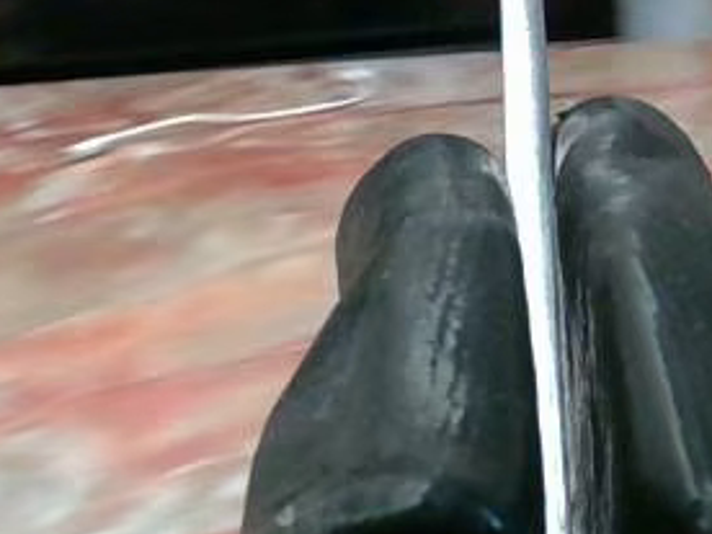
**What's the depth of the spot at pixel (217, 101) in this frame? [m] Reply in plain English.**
From the viewpoint of this photo, the spot at pixel (217, 101) is 0.765 m away.

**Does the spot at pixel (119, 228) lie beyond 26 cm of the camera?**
yes

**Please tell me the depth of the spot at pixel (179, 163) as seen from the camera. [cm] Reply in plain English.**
The spot at pixel (179, 163) is at a depth of 63.9 cm.

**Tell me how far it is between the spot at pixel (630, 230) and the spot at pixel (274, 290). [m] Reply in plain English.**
The spot at pixel (630, 230) and the spot at pixel (274, 290) sit about 0.387 m from each other.

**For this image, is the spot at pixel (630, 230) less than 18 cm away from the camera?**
yes

